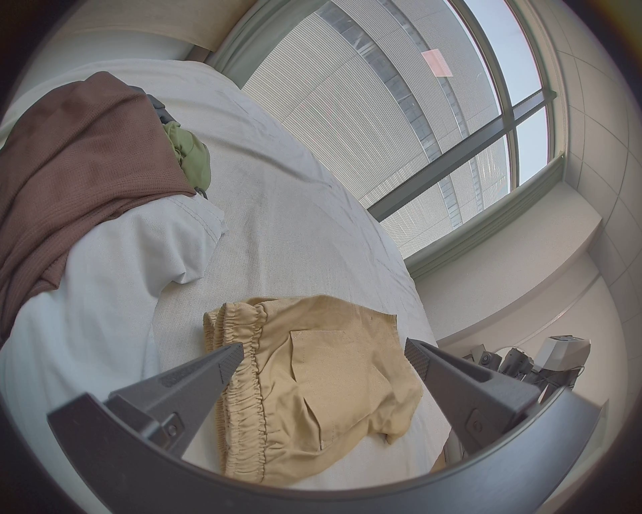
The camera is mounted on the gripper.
> Depth estimate for point <201, 178>, please. Measure in m. Return JSON.
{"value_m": 0.188}
> Is the separation between point <272, 160> and the camera under 0.96 meters? Return JSON.
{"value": true}
> What is the distance between the camera and point <179, 237>, in m? Return JSON.
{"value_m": 0.126}
> What distance separates point <425, 144> from the camera, in m? Return JSON.
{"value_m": 1.070}
> how about point <244, 196>, is it farther than 0.63 meters from the camera
Return JSON.
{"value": false}
> Give me the range from the camera to point <389, 176>. Measure in m. Return JSON.
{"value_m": 1.260}
